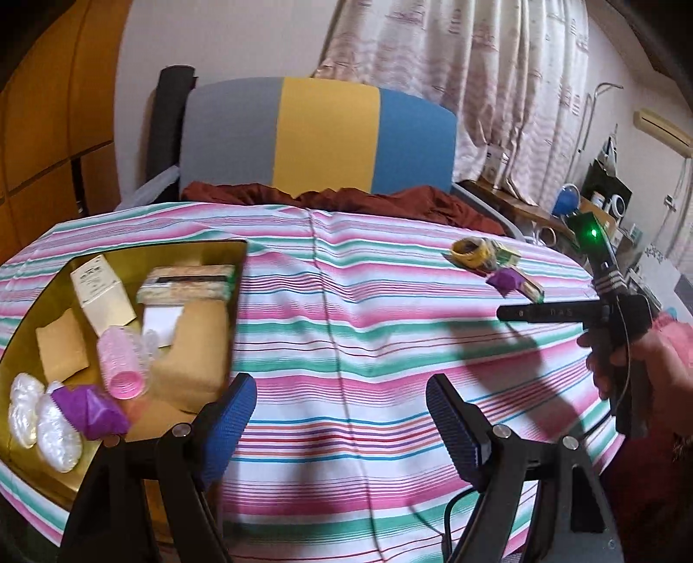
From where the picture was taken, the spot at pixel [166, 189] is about 30.2 inches away.
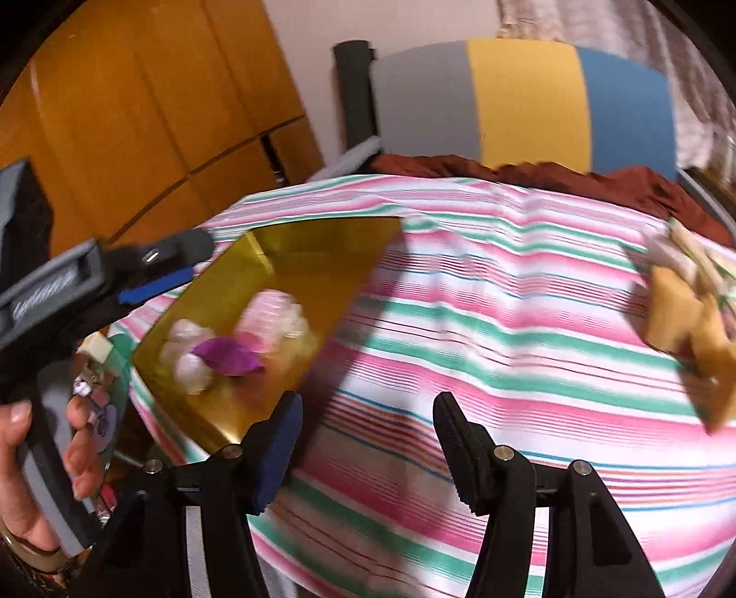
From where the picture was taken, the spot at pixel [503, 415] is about 7.0 inches away.
